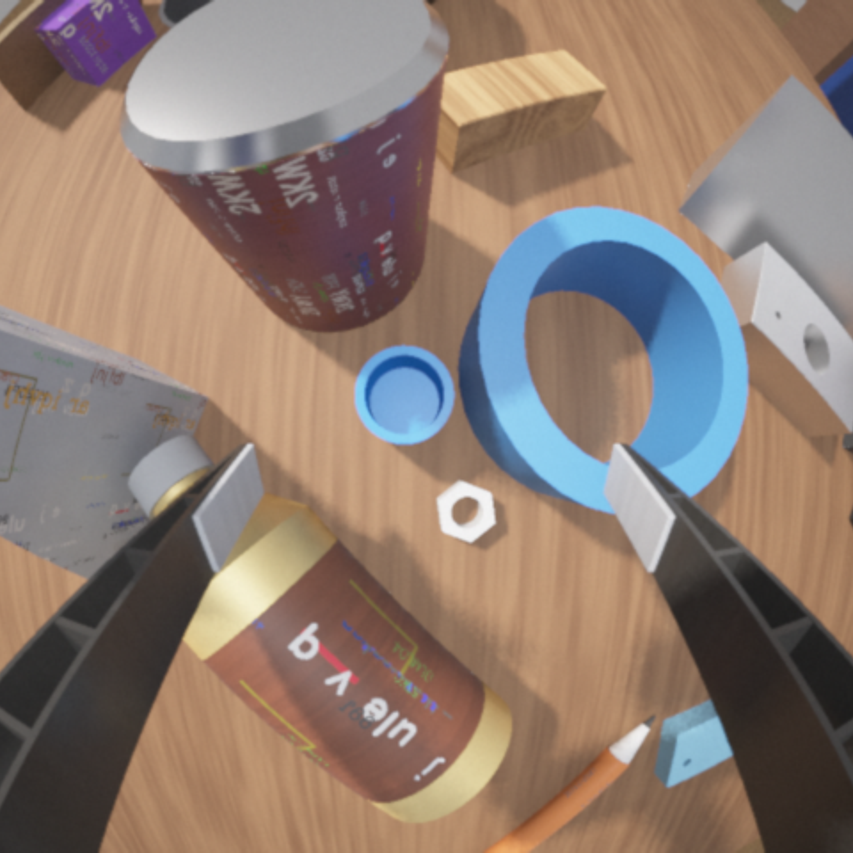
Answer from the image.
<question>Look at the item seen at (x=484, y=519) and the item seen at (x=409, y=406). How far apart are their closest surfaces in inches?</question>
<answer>0.8 in.</answer>
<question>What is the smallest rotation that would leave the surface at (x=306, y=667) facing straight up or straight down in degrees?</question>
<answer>16 deg.</answer>
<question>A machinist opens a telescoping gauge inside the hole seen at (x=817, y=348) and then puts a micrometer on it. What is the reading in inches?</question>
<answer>1.0 in.</answer>
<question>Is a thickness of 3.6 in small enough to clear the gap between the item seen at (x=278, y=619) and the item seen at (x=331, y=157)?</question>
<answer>No.</answer>
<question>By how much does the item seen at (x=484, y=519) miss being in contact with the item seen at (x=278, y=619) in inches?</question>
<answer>1.2 in.</answer>
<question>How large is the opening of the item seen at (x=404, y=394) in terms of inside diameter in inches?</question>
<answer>1.0 in.</answer>
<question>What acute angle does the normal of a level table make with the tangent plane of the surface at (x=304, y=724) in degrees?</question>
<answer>78 deg.</answer>
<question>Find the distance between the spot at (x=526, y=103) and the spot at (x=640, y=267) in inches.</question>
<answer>3.4 in.</answer>
